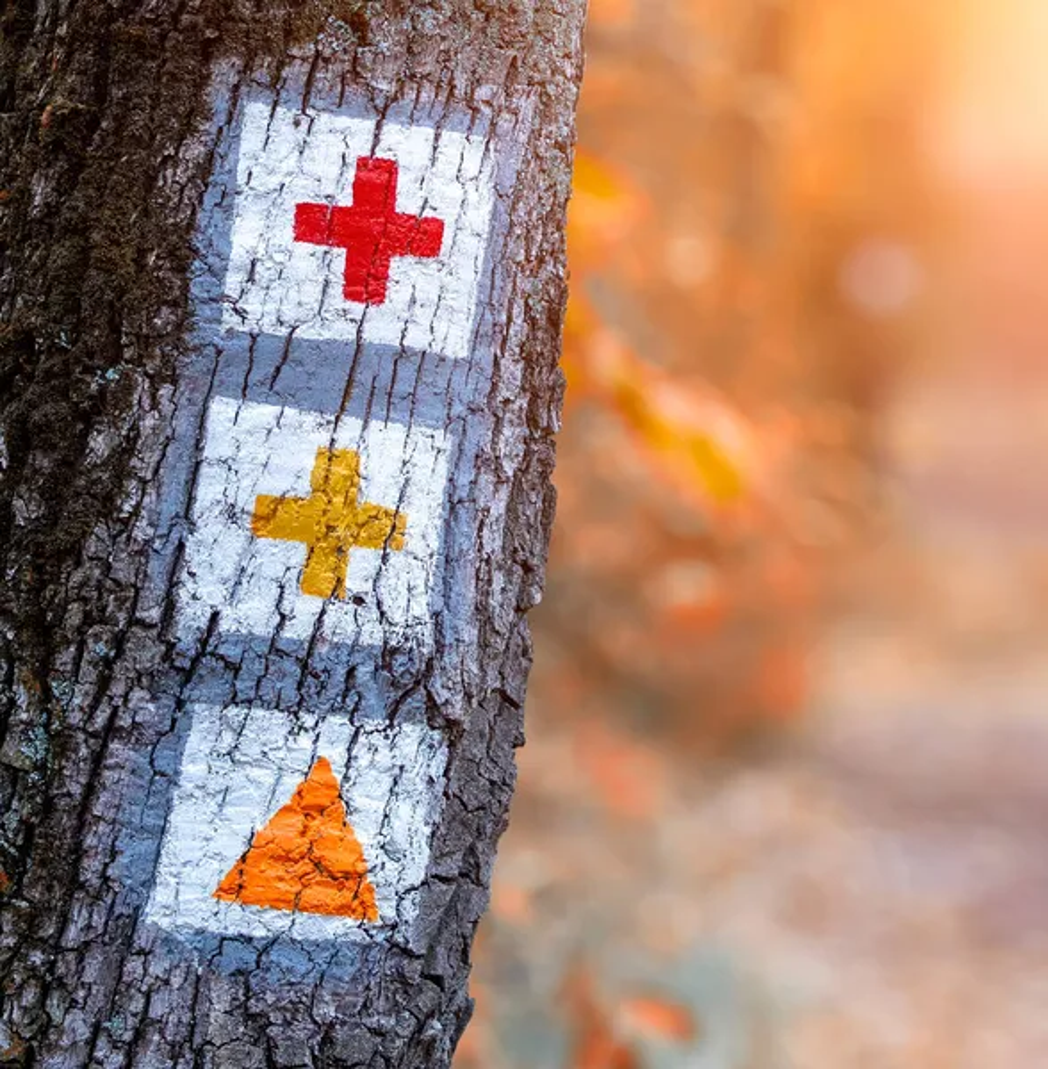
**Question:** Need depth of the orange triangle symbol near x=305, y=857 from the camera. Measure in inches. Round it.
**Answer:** ~31 in

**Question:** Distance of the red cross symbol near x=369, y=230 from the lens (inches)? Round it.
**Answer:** ~31 in

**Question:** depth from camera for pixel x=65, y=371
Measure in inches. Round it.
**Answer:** ~31 in

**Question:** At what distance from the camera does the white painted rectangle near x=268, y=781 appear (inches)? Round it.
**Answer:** ~31 in

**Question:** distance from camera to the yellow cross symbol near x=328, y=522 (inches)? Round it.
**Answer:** ~31 in

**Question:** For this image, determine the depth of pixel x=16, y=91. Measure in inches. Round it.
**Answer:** ~33 in

